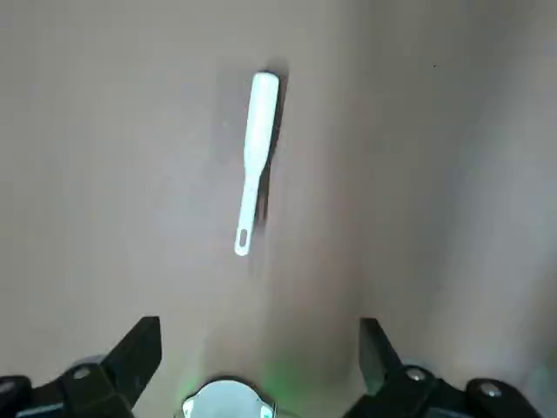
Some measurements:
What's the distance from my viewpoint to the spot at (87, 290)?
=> 64 centimeters
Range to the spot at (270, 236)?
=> 61 centimeters
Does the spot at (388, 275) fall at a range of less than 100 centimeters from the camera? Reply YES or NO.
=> YES
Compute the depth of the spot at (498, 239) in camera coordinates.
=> 61 centimeters
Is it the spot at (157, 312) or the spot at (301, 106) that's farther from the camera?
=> The spot at (157, 312)
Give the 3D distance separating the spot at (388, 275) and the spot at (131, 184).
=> 49 centimeters
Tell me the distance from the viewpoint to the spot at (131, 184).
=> 59 centimeters
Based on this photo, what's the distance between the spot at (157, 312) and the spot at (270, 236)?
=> 27 centimeters
